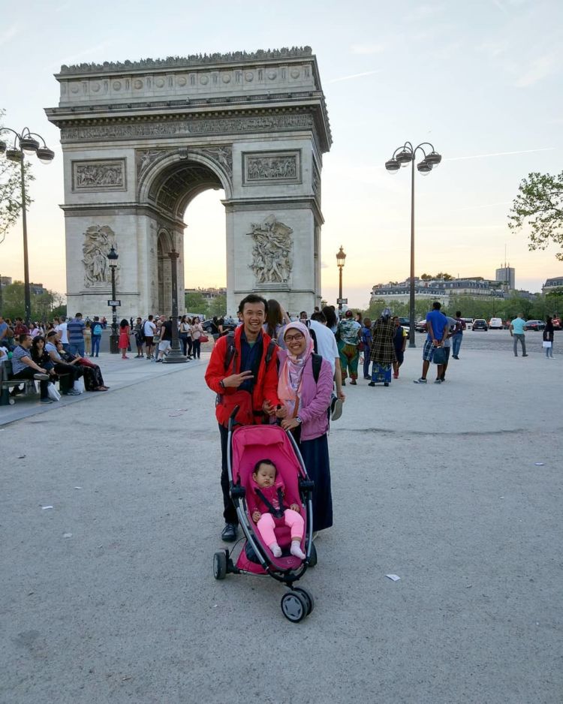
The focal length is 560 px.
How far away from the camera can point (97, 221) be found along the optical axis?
1169 inches

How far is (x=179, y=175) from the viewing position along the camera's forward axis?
1267 inches

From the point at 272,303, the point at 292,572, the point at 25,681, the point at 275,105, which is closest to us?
the point at 25,681

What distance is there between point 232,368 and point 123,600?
5.19 ft

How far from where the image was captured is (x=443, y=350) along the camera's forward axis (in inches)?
503

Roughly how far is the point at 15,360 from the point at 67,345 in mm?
7414

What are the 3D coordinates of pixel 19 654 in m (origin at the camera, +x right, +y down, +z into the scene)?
(-1.27, 1.47, 2.72)

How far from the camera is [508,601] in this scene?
317 cm

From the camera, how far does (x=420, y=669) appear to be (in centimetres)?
258

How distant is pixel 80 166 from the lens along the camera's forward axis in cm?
2988

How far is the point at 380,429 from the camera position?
778 centimetres

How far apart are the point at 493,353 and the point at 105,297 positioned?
19347mm

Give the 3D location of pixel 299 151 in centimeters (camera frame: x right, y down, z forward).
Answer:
(94, -1018, 2850)

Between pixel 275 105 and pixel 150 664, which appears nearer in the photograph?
pixel 150 664

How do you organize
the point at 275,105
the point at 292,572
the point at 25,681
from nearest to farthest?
the point at 25,681
the point at 292,572
the point at 275,105

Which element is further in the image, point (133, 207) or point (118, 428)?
point (133, 207)

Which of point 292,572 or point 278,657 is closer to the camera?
point 278,657

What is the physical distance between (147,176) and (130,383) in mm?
19284

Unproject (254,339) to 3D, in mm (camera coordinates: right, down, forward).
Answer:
(-194, -88, 3973)

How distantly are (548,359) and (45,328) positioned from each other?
18986mm

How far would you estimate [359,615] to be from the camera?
3.04 m

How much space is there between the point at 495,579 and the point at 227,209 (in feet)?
91.4

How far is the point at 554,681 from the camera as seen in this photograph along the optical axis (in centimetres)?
249
